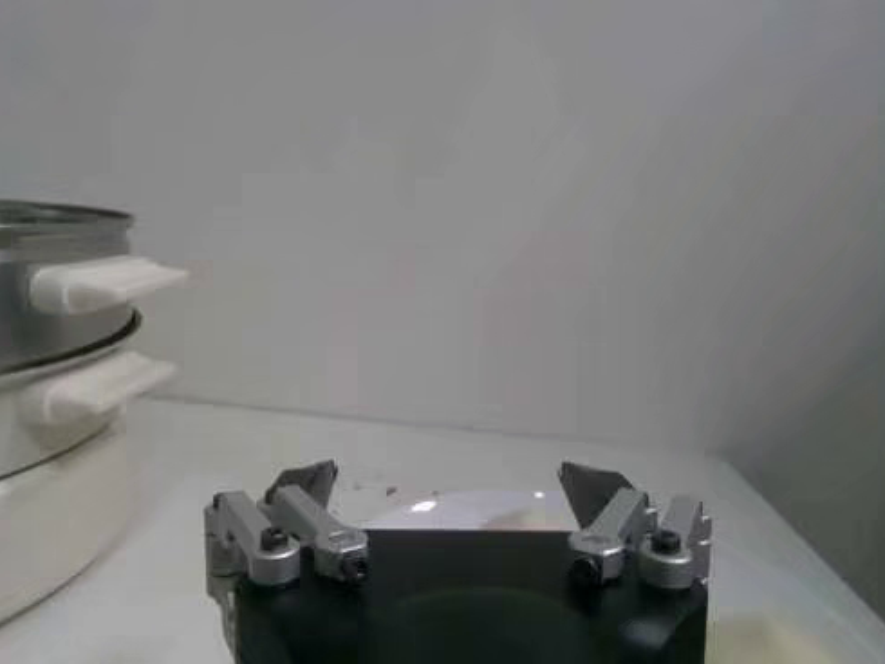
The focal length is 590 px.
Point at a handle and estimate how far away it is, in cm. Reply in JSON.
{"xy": [83, 287], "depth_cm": 29.6}
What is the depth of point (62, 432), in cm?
33.0
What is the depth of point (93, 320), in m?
0.343
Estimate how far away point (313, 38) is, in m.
0.569
